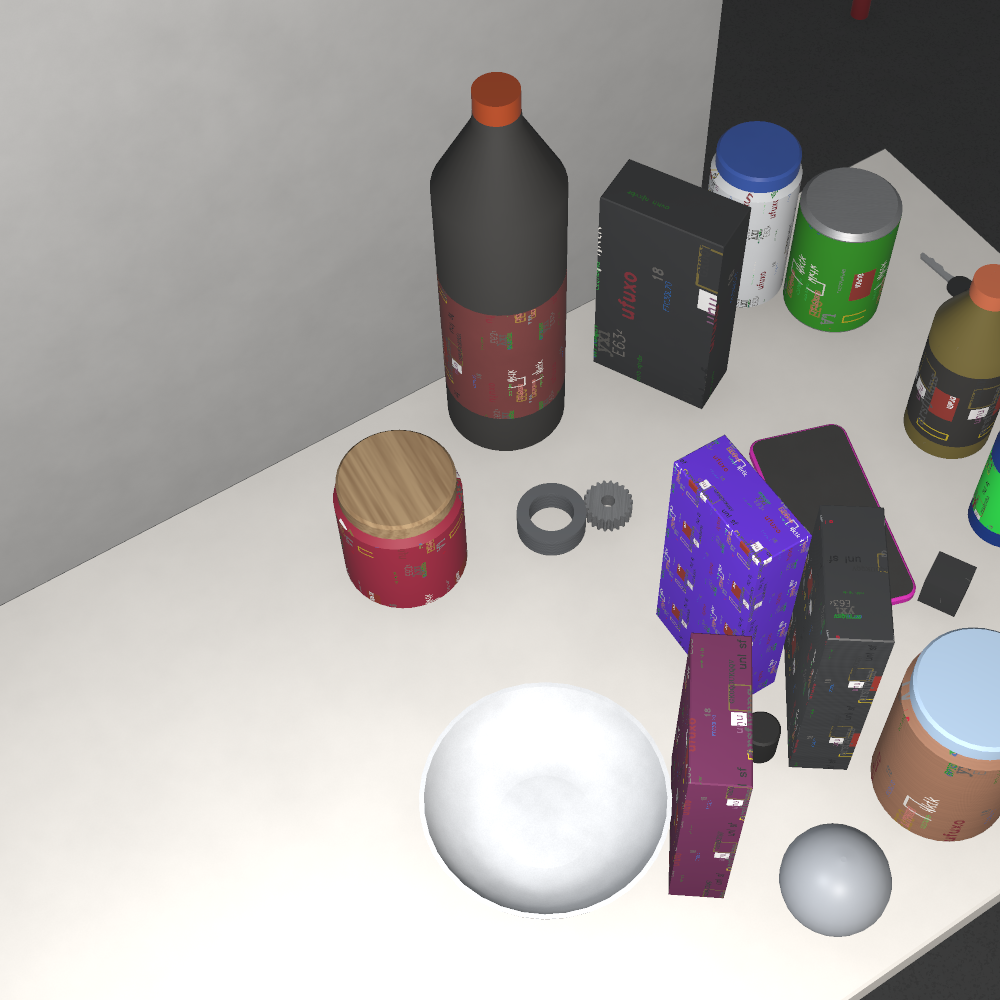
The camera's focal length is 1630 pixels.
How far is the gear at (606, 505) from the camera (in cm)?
117.9
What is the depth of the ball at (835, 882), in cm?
93.8
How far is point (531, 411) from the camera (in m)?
1.17
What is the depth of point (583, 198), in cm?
159.4
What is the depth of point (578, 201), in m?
1.59
